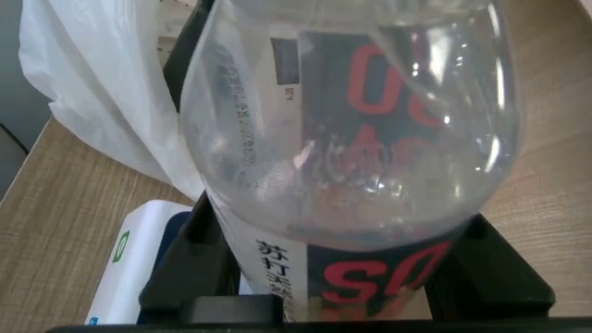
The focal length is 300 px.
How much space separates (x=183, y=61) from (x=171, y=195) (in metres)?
0.096

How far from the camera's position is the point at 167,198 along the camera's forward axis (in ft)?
0.722

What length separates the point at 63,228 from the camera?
0.179m

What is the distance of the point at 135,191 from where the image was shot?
0.210 m

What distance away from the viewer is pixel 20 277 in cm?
16.1

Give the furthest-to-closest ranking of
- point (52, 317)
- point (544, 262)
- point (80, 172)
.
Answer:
point (544, 262) > point (80, 172) > point (52, 317)

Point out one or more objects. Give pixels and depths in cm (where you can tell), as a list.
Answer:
- bottle (351, 139)
- scanner (120, 268): 15.5 cm

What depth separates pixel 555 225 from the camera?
1.159 feet

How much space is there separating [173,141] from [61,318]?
0.117 m

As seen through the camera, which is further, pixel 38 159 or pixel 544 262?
pixel 544 262

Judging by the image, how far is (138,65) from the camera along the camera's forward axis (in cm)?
18.8

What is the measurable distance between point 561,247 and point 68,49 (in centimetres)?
50.3

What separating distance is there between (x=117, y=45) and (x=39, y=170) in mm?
90

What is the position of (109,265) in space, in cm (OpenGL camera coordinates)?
(-10.9, -5.9, -17.7)

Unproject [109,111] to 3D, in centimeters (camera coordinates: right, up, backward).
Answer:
(-12.0, 3.4, -19.5)

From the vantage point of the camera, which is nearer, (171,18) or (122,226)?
(122,226)

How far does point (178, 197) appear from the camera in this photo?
225 millimetres

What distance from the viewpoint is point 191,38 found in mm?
200
